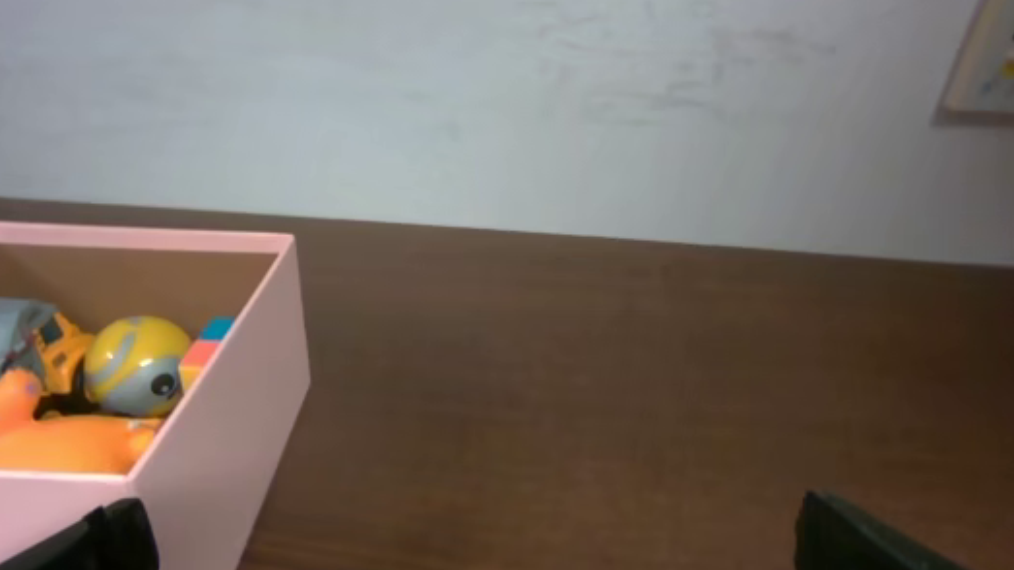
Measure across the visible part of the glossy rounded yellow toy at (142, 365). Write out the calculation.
Actual size ≈ 4.7 cm
Edges: (87, 355), (176, 372)
Size in pixels = sqrt((176 - 87)^2 + (372 - 355)^2) = 91 px
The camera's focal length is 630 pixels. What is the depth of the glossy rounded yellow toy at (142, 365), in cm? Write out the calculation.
Distance from the camera = focal length * actual size / size in pixels = 630 * 4.7 / 91 = 32.5 cm
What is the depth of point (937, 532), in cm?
31.0
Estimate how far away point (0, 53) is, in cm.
59.4
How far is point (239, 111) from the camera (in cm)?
59.6
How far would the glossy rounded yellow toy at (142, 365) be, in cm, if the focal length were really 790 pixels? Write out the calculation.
Distance from the camera = focal length * actual size / size in pixels = 790 * 4.7 / 91 = 40.8 cm
